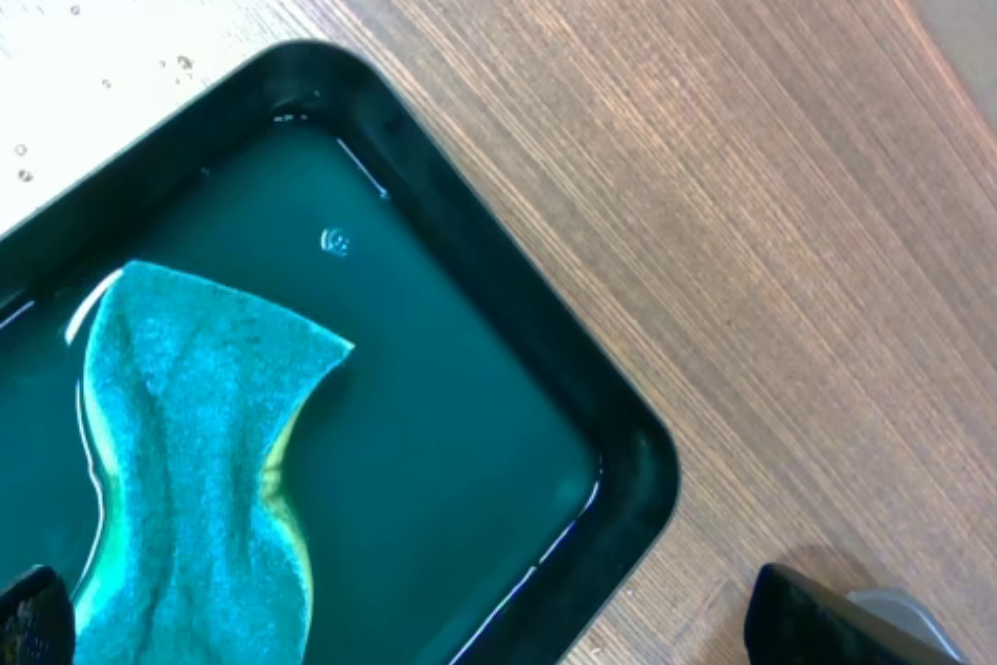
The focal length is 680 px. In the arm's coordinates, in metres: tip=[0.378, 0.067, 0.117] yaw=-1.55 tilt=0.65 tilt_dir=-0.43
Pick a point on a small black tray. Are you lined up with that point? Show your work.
Small black tray: at (306, 82)
Spot straight below the gripper: (295, 527)
Offset right in the image ≈ 0.000 m
Offset up in the image ≈ 0.133 m
Image right, in the arm's axes = (cos(yaw), sin(yaw)) = (cos(-1.55), sin(-1.55)) = (0.021, -1.000)
Image up, in the arm's axes = (-sin(yaw), cos(yaw)) = (1.000, 0.021)
Move = offset right × image right + offset up × image up = 0.000 × (0.021, -1.000) + 0.133 × (1.000, 0.021) = (0.133, 0.003) m
Goal = tip + move = (0.378, 0.067) + (0.133, 0.003) = (0.511, 0.070) m
Distance to move = √(0.133² + 0.003²) = 0.133 m
Lined up (within 0.02 m)? 0.133 ≥ 0.02, so no
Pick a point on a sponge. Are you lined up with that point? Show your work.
Sponge: at (207, 362)
Spot straight below the gripper: (295, 527)
Offset right in the image ≈ -0.025 m
Offset up in the image ≈ 0.044 m
Image right, in the arm's axes = (cos(yaw), sin(yaw)) = (cos(-1.55), sin(-1.55)) = (0.021, -1.000)
Image up, in the arm's axes = (-sin(yaw), cos(yaw)) = (1.000, 0.021)
Move = offset right × image right + offset up × image up = -0.025 × (0.021, -1.000) + 0.044 × (1.000, 0.021) = (0.043, 0.026) m
Goal = tip + move = (0.378, 0.067) + (0.043, 0.026) = (0.421, 0.093) m
Distance to move = √(0.043² + 0.026²) = 0.050 m
Lined up (within 0.02 m)? 0.050 ≥ 0.02, so no
